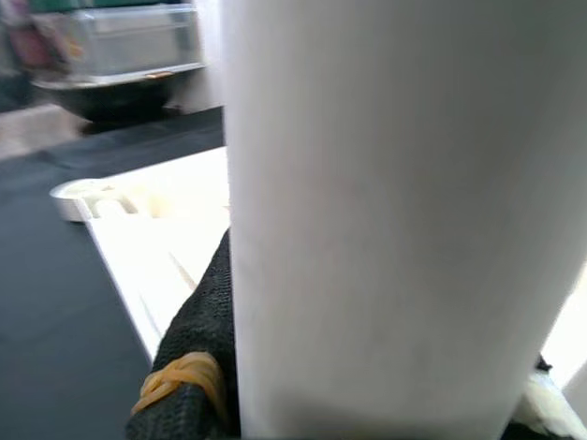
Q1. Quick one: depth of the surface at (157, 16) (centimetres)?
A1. roughly 87.6 cm

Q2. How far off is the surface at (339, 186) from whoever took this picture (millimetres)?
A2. roughly 49 mm

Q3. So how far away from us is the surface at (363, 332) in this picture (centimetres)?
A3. roughly 5.6 cm

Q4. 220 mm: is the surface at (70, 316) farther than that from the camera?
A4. yes

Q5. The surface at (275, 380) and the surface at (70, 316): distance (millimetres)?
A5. roughly 323 mm

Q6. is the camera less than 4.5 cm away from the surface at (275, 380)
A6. no

